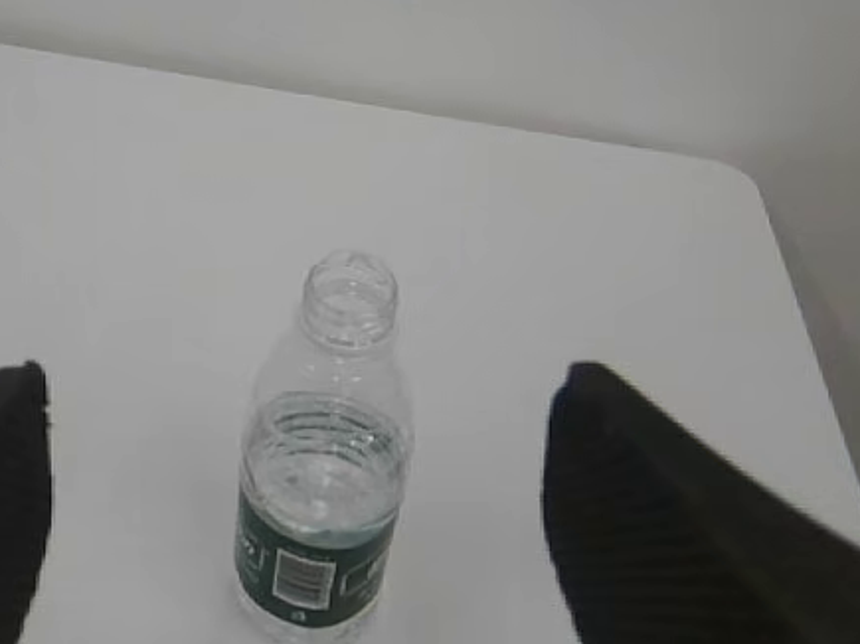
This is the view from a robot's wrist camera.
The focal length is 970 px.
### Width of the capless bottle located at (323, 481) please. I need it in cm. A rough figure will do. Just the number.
6

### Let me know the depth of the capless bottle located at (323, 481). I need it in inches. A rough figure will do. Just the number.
13

